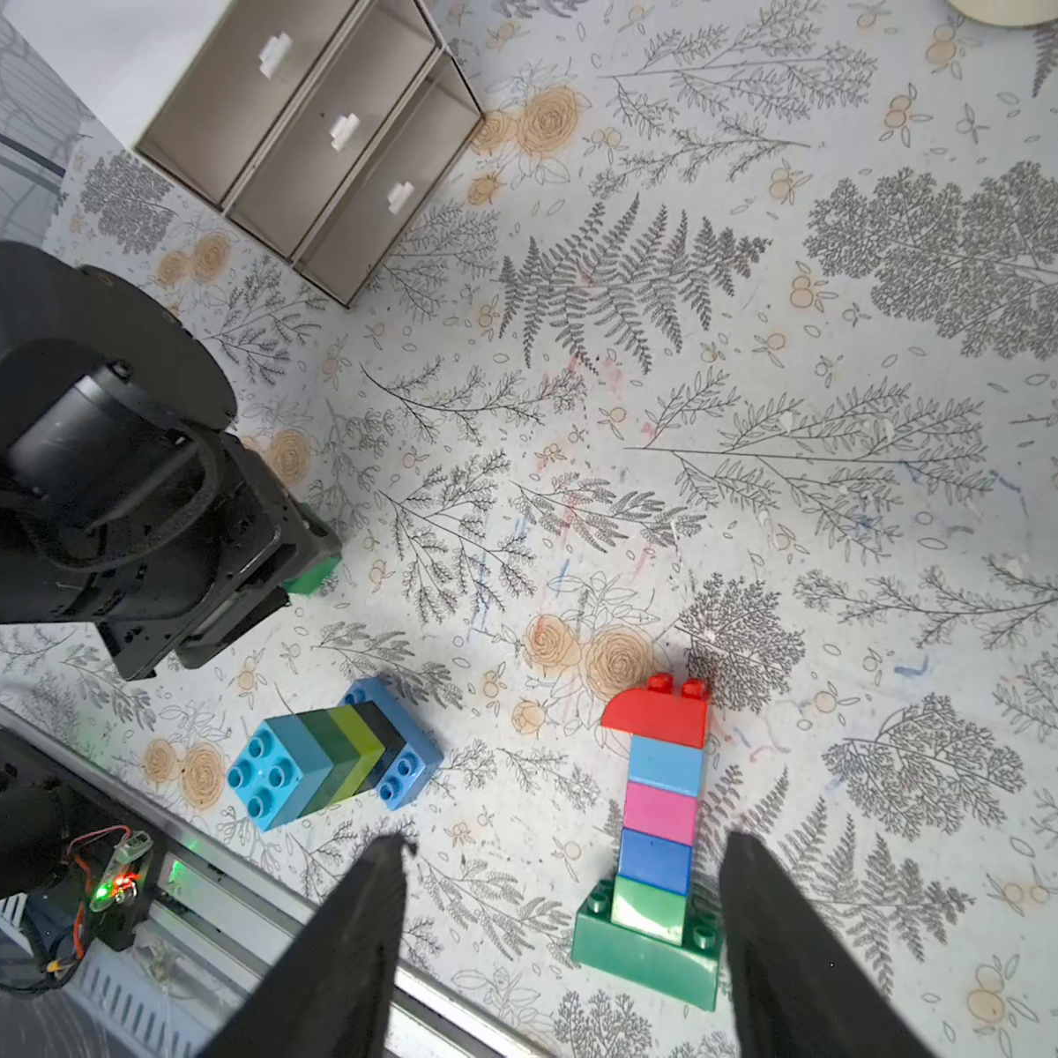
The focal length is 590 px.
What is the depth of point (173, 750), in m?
0.402
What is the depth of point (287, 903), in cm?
35.5
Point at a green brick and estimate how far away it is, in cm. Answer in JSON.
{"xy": [650, 909], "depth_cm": 25.8}
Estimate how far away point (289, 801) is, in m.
0.255
